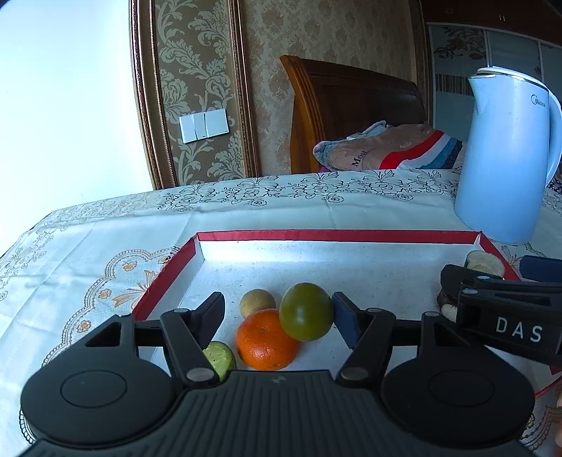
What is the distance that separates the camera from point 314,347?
179 millimetres

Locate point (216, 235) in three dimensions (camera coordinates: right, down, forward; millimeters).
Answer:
(-64, 1, 269)

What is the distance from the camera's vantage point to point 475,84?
226 millimetres

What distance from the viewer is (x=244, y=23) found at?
78.6 centimetres

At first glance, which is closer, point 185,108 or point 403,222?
point 403,222

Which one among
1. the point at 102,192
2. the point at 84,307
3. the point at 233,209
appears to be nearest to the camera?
the point at 84,307

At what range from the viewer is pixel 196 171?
2.751 ft

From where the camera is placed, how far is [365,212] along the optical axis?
1.169 ft

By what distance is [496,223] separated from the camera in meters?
0.264

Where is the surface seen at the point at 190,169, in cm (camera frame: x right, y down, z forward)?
(-28.9, -21.3, 82.1)

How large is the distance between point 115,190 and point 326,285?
0.744 metres

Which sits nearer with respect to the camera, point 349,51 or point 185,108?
point 185,108

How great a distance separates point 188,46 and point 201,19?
0.399 feet

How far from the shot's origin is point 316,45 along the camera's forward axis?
1.078m

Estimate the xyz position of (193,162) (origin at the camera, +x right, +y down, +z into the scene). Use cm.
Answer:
(-28.2, -23.7, 82.0)

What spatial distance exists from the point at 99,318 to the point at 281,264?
0.198 metres

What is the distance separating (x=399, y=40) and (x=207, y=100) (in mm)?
2016

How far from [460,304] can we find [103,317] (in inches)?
11.14

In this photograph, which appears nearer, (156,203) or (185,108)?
(156,203)

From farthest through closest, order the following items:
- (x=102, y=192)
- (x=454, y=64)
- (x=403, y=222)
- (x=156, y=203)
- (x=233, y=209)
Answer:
(x=454, y=64) > (x=102, y=192) > (x=156, y=203) > (x=233, y=209) > (x=403, y=222)

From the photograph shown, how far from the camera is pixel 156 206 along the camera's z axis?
0.445 m

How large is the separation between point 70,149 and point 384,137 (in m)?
1.313

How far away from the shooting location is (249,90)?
0.887 m
